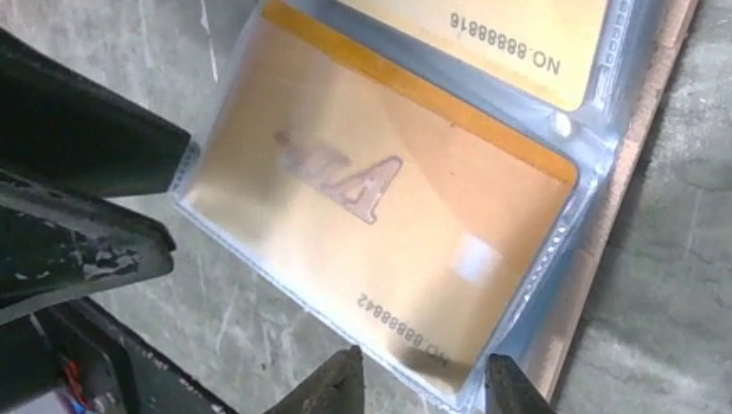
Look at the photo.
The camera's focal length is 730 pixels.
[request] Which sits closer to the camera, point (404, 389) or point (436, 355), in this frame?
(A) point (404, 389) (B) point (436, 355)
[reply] B
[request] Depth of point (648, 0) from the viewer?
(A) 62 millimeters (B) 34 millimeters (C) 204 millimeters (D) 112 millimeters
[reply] D
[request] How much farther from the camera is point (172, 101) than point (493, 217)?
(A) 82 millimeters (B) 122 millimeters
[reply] B
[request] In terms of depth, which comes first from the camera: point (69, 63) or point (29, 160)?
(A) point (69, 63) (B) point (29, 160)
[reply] B
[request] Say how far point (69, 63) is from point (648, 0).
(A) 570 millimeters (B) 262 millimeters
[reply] B
